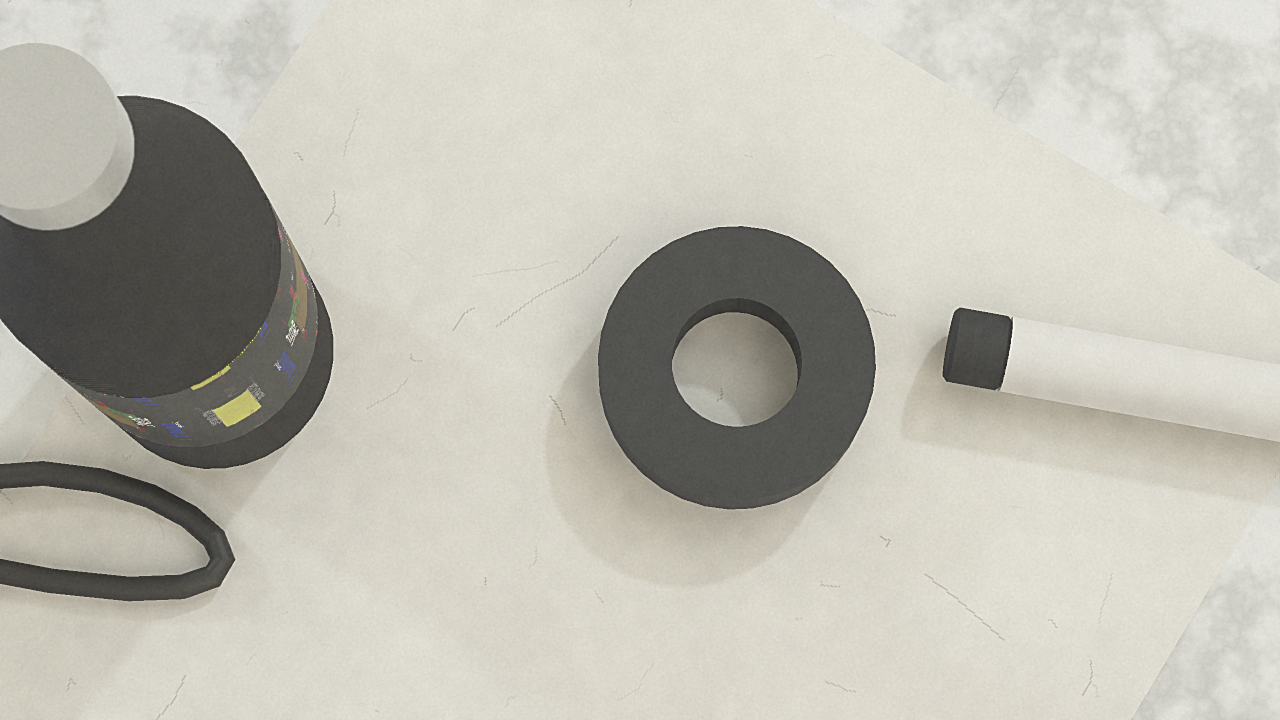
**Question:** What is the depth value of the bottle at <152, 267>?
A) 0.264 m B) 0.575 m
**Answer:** B

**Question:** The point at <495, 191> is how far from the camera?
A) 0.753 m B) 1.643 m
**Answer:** A

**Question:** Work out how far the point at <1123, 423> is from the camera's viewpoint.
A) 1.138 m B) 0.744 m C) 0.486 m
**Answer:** B

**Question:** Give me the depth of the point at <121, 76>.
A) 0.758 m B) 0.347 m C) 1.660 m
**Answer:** A

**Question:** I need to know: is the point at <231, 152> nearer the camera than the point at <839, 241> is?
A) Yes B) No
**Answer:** A

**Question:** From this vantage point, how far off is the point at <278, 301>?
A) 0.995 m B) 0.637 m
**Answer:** B

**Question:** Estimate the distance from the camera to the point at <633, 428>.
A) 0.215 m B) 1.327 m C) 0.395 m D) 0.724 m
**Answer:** D

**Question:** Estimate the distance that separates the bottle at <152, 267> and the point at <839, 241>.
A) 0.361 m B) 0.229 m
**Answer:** B

